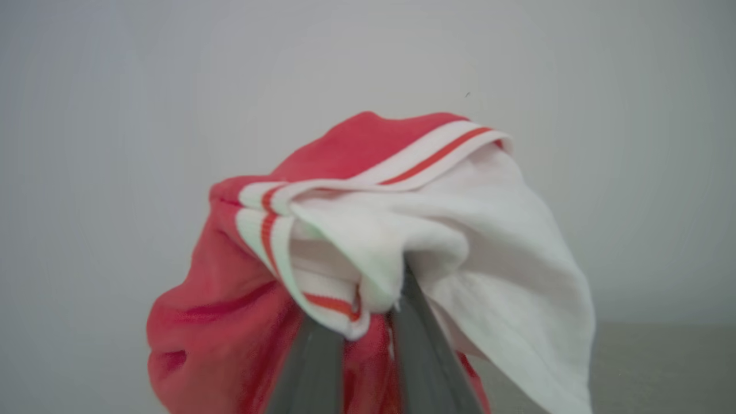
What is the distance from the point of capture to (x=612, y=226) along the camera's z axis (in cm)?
47.5

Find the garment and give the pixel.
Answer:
(373,230)

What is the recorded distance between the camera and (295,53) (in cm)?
43.9

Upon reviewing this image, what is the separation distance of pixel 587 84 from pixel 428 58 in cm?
22.8

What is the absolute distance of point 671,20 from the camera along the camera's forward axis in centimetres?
33.3

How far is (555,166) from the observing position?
449 mm

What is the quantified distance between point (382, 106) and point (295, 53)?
0.521 feet

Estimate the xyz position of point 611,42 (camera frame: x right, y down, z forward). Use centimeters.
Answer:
(32.5, -20.9, 36.2)

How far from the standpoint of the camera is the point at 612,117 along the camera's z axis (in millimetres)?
401

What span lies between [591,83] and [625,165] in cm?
14.8

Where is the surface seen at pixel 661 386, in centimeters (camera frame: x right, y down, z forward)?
(36.3, 23.4, 32.3)

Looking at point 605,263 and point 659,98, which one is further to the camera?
point 605,263

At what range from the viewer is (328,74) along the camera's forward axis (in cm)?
44.6

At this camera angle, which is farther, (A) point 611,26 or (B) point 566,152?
(B) point 566,152

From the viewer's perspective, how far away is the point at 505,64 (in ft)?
1.311

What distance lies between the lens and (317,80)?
1.485 feet

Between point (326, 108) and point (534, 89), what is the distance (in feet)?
1.043
